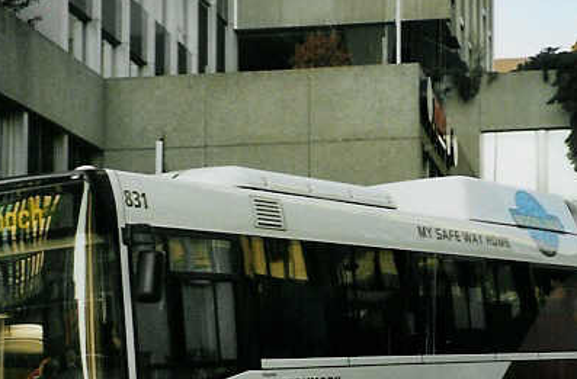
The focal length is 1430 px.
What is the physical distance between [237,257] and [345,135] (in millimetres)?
15866

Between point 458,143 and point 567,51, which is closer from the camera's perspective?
point 567,51

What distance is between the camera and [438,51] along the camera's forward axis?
89.0ft

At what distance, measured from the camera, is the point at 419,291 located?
1399cm

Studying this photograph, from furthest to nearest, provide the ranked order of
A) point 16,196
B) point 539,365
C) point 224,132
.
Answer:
point 224,132 → point 539,365 → point 16,196

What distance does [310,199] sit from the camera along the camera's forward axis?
1300 centimetres

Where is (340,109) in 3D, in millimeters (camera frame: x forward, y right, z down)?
(27413, 1003, -1525)

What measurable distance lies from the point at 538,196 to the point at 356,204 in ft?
13.2

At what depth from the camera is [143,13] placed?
2875 cm

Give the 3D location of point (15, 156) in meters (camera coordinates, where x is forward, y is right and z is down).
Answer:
(21.79, -4.11, -0.50)

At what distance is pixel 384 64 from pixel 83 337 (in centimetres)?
1722

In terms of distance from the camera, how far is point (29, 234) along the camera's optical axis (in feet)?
34.5

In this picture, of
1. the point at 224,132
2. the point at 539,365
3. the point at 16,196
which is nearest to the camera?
the point at 16,196

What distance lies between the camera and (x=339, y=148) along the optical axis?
90.2 ft

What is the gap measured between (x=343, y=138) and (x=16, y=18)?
8076mm

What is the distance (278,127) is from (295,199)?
14.8 m

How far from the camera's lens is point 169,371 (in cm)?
1067

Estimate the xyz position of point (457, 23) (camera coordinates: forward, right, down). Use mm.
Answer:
(23919, 2815, -2763)

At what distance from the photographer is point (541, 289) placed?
16.1 m

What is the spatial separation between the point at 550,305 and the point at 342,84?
1174 centimetres

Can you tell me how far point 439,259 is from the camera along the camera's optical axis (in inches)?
567

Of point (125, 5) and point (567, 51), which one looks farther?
point (125, 5)

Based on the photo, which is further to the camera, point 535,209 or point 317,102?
point 317,102
